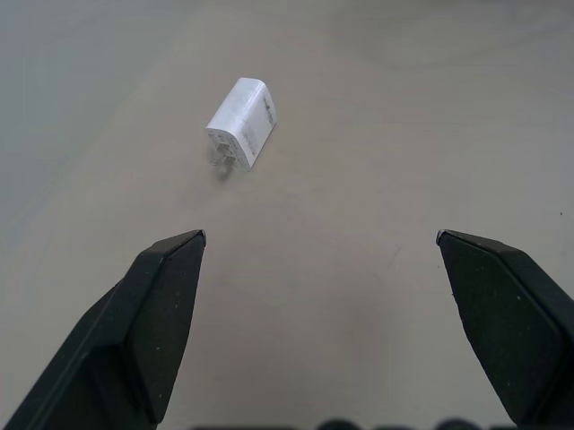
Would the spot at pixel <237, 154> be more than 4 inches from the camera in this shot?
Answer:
Yes
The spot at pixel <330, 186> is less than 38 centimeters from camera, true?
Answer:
Yes
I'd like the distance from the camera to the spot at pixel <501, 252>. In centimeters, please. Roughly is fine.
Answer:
~8 centimeters
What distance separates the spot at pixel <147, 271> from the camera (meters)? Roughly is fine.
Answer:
~0.07 meters
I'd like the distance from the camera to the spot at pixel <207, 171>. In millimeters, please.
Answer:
~241 millimeters
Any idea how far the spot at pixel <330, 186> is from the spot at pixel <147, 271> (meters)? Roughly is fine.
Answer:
~0.15 meters
